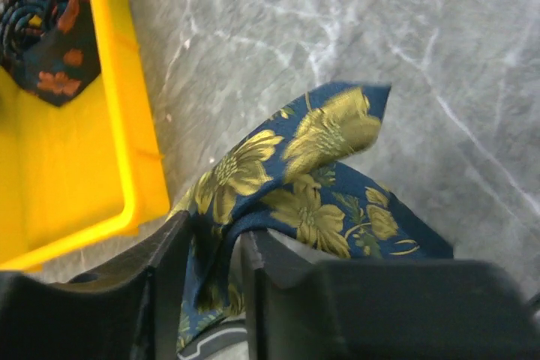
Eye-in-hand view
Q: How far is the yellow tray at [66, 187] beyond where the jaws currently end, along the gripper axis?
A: about 14.9 centimeters
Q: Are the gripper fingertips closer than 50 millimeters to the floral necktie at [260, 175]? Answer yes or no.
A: yes
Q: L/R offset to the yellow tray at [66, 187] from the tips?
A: 18.0 centimeters to the left
